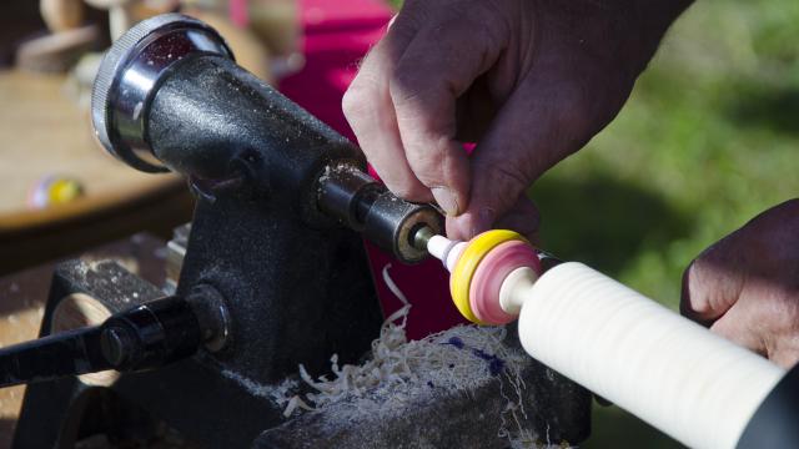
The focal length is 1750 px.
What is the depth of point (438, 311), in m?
0.839
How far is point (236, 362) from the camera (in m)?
0.723
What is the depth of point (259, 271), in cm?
71.6
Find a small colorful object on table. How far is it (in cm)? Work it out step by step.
Position in the image: (54, 191)
Opposite edges: (28, 198), (83, 185)
Apparent size = sqrt((83 - 28)^2 + (198 - 185)^2) = 57 px
Actual size: about 3.5 cm
Distance = focal length * actual size / apparent size = 1750 * 3.5 / 57 = 107.5 cm
